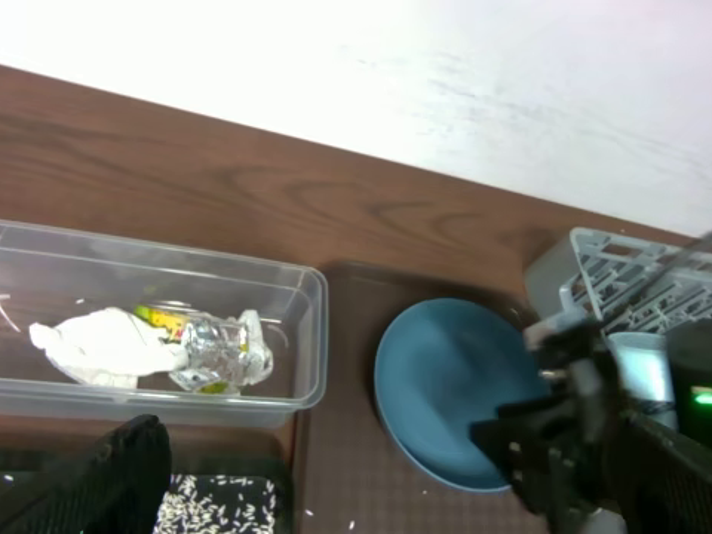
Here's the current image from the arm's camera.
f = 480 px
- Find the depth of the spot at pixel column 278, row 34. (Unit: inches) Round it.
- ~22 inches
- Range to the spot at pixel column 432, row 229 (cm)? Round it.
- ~66 centimeters
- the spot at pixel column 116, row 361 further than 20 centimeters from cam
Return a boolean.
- true
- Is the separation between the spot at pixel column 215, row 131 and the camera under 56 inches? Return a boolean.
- true
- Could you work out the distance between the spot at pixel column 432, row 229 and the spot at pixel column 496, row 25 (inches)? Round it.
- ~10 inches
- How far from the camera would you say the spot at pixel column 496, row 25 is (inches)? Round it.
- ~21 inches
